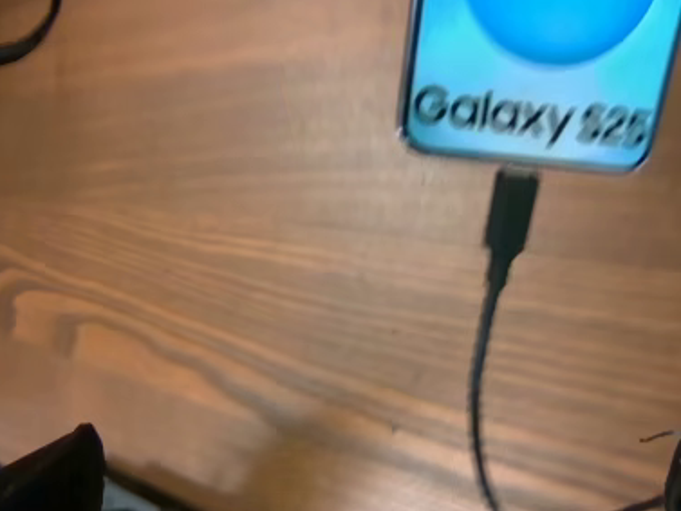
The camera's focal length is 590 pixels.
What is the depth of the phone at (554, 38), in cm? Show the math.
Physical size ≈ 6.7 cm
Endpoints: (410, 24), (674, 51)
Size in the image = √((674 - 410)² + (51 - 24)²) = 265 px
Distance from the camera = focal length × physical size / size in the image = 590 × 6.7 / 265 = 14.9 cm
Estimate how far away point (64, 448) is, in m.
0.085
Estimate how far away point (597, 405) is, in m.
0.302
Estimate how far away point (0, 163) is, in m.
0.673
